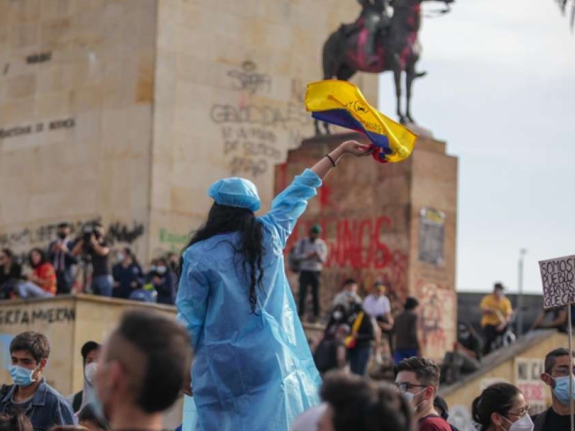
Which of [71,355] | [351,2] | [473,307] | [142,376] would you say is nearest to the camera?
[142,376]

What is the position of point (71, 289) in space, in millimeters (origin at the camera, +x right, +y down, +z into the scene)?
(-3015, 1026, 19987)

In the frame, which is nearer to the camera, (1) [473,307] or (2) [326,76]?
(2) [326,76]

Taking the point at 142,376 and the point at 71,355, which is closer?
the point at 142,376

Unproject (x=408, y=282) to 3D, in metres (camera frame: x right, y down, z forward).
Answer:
(1.86, 1.04, 22.18)

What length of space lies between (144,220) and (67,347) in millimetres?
7264

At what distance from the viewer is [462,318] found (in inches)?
1704

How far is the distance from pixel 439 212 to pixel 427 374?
1534cm

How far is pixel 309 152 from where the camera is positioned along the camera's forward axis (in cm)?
2440

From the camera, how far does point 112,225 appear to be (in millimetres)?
25833

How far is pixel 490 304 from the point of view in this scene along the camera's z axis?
21810 mm

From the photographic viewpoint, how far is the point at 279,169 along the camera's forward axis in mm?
25230

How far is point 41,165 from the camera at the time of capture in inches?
1087

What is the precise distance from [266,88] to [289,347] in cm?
2072

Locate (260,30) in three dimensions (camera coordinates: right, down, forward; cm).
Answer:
(-52, -359, 2792)

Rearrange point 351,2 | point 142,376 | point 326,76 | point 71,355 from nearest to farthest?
1. point 142,376
2. point 71,355
3. point 326,76
4. point 351,2

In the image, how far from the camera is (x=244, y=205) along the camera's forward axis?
7302 mm

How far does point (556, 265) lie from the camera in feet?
29.0

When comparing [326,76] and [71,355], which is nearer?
[71,355]

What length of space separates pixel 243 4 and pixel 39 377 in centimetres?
2008

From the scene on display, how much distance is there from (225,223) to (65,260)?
13.1 meters

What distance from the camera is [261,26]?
91.7 feet

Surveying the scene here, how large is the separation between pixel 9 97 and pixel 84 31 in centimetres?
241
